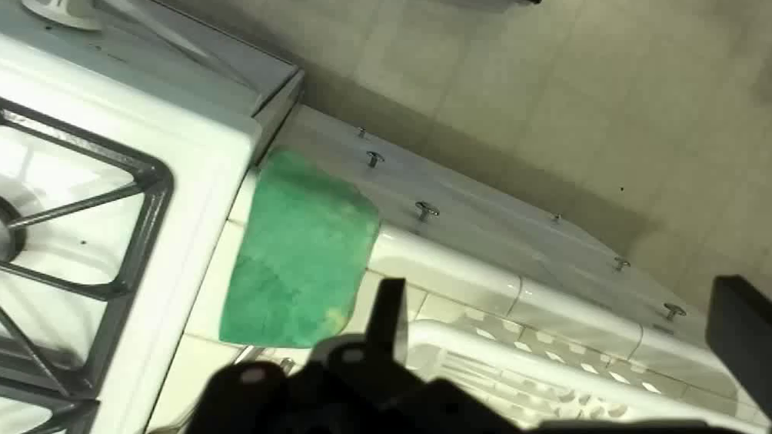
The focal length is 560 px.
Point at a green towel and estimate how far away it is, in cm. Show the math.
Position in the image: (314, 225)
Edge pixels: (279, 346), (326, 174)
Span in pixels = sqrt((326 - 279)^2 + (346 - 174)^2) = 178 px
Actual span: about 16.2 cm
Depth = focal length * actual span / span in pixels = 560 * 16.2 / 178 = 51.0 cm
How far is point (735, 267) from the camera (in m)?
1.738
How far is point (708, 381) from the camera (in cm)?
65.3
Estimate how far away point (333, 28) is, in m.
1.289
